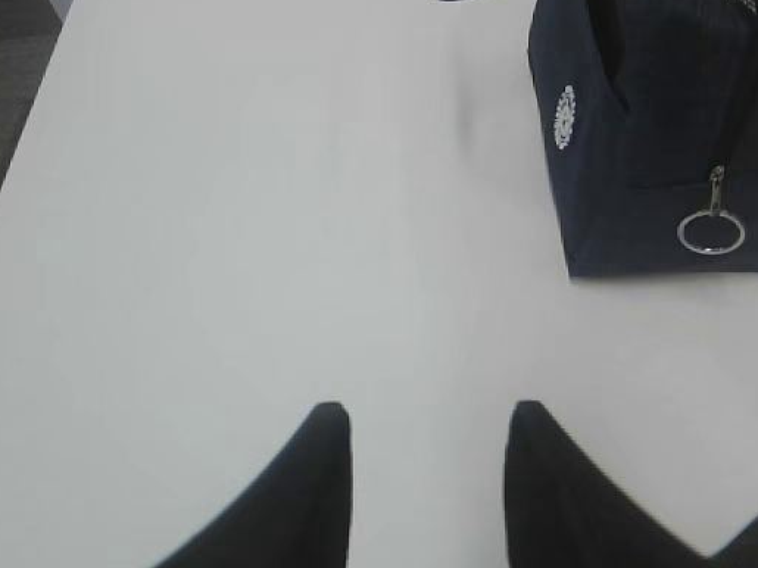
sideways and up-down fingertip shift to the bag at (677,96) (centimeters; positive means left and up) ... -9.3, 3.7
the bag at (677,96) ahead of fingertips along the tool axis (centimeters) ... 17.6
